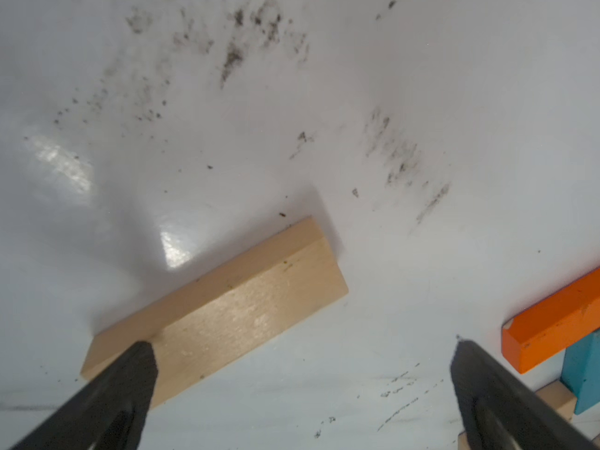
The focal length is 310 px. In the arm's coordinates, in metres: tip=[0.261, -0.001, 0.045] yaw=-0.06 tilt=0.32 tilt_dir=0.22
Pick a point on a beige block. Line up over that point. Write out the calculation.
Beige block: pixel (258, 294)
Going straight down, the gripper lands at: (287, 309)
Error right in the picture: about -0.011 m
Error up in the picture: about 0.008 m
Picture right, in the arm's axes = (cos(yaw), sin(yaw)) = (cos(-0.06), sin(-0.06)) = (0.998, -0.060)
Picture up, in the arm's axes = (-sin(yaw), cos(yaw)) = (0.060, 0.998)
Move = error right * picture right + error up * picture up = -0.011 * (0.998, -0.060) + 0.008 * (0.060, 0.998) = (-0.010, 0.009) m
Goal = tip + move = (0.261, -0.001) + (-0.010, 0.009) = (0.251, 0.008) m
Distance to move = sqrt((-0.010)^2 + 0.009^2) = 0.013 m
Lined up before the move (within 0.02 m)? 0.013 < 0.02, so yes
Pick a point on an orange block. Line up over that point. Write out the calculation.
Orange block: pixel (577, 310)
Going straight down, the gripper lands at: (287, 309)
Error right in the picture: about 0.168 m
Error up in the picture: about -0.047 m
Picture right, in the arm's axes = (cos(yaw), sin(yaw)) = (cos(-0.06), sin(-0.06)) = (0.998, -0.060)
Picture up, in the arm's axes = (-sin(yaw), cos(yaw)) = (0.060, 0.998)
Move = error right * picture right + error up * picture up = 0.168 * (0.998, -0.060) + (-0.047) * (0.060, 0.998) = (0.165, -0.057) m
Goal = tip + move = (0.261, -0.001) + (0.165, -0.057) = (0.426, -0.058) m
Distance to move = sqrt(0.165^2 + (-0.057)^2) = 0.175 m
Lined up before the move (within 0.02 m)? 0.175 >= 0.02, so no
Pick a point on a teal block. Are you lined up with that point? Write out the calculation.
Teal block: pixel (589, 360)
Going straight down, the gripper lands at: (287, 309)
Error right in the picture: about 0.201 m
Error up in the picture: about -0.095 m
Picture right, in the arm's axes = (cos(yaw), sin(yaw)) = (cos(-0.06), sin(-0.06)) = (0.998, -0.060)
Picture up, in the arm's axes = (-sin(yaw), cos(yaw)) = (0.060, 0.998)
Move = error right * picture right + error up * picture up = 0.201 * (0.998, -0.060) + (-0.095) * (0.060, 0.998) = (0.195, -0.107) m
Goal = tip + move = (0.261, -0.001) + (0.195, -0.107) = (0.456, -0.108) m
Distance to move = sqrt(0.195^2 + (-0.107)^2) = 0.222 m
Lined up (within 0.02 m)? 0.222 >= 0.02, so no
